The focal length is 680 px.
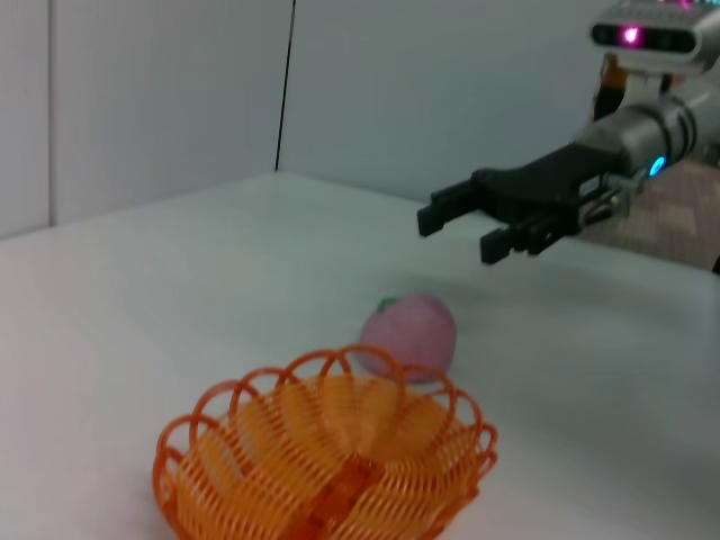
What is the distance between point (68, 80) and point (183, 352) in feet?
0.912

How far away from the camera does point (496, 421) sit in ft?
1.286

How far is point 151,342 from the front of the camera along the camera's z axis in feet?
1.386

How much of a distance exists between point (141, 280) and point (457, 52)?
0.467 meters

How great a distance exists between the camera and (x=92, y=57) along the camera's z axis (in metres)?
0.572

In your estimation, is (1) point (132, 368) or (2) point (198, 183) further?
(2) point (198, 183)

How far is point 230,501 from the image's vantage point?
11.08 inches

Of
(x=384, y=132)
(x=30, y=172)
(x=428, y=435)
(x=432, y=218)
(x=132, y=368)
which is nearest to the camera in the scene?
(x=428, y=435)

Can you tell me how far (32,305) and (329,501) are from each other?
260 mm

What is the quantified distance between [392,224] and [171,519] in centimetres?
53.2

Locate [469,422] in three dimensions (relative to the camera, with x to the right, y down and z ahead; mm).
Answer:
(66, 84, 386)

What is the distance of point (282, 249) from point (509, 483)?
336 mm

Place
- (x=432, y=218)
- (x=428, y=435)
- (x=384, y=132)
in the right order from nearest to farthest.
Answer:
(x=428, y=435) → (x=432, y=218) → (x=384, y=132)

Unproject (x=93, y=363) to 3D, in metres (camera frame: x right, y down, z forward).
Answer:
(-0.146, 0.051, 0.391)

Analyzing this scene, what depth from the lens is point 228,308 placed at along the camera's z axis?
1.586 feet

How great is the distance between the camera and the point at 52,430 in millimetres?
329

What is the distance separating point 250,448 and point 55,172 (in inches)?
14.56

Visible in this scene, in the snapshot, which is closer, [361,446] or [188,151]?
[361,446]

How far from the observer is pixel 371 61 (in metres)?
0.818

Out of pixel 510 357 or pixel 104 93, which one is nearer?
pixel 510 357

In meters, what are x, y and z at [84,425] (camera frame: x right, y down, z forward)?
(-0.130, 0.074, 0.336)

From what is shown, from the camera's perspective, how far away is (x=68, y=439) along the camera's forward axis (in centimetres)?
32.4

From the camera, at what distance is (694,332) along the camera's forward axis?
1.849 feet
